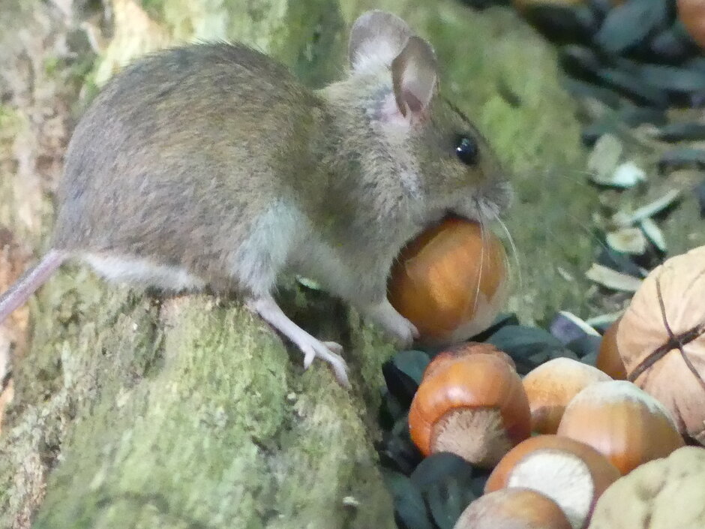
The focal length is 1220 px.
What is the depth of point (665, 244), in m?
0.260
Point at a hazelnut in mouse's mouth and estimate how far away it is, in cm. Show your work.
Position in the image: (450, 281)
Edge pixels: (420, 332), (482, 226)
Apparent size = √((482 − 420)² + (332 − 226)²) = 123 px
Physical size ≈ 2.0 cm
Depth = focal length × physical size ÷ apparent size = 1220 × 2.0 ÷ 123 = 19.8 cm
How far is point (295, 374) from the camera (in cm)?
18.6
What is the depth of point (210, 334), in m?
0.187
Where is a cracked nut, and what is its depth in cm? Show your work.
Position in the image: (470, 410)
Edge pixels: (409, 425), (526, 395)
Apparent size = √((526 − 409)² + (425 − 395)²) = 121 px
Physical size ≈ 1.8 cm
Depth = focal length × physical size ÷ apparent size = 1220 × 1.8 ÷ 121 = 18.1 cm
